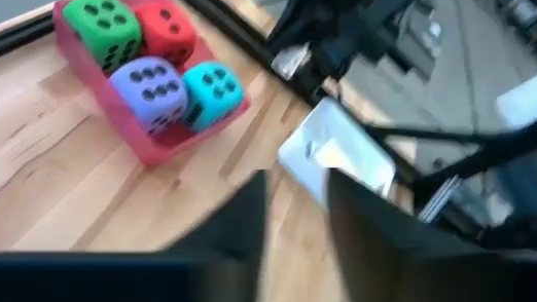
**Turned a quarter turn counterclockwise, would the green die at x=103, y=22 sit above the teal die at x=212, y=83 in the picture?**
no

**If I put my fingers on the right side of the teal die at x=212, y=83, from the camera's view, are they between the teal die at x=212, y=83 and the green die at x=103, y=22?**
no

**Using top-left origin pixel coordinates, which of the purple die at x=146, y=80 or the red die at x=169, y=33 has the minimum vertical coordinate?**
the red die

